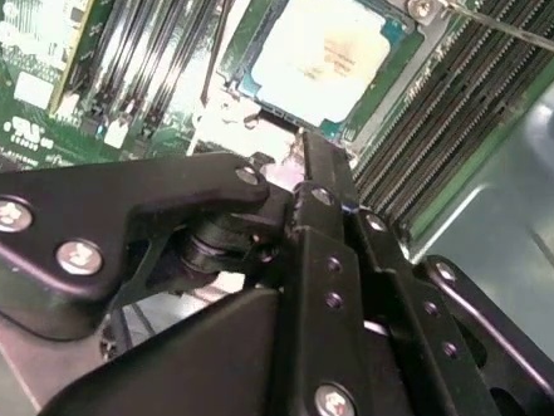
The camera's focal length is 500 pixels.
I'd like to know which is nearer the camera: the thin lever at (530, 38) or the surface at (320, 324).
the surface at (320, 324)
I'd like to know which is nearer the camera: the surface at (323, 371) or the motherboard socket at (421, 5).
the surface at (323, 371)
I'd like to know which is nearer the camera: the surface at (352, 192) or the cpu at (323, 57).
the surface at (352, 192)
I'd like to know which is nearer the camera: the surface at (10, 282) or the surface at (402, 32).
the surface at (10, 282)
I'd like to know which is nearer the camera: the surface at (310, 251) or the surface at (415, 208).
the surface at (310, 251)
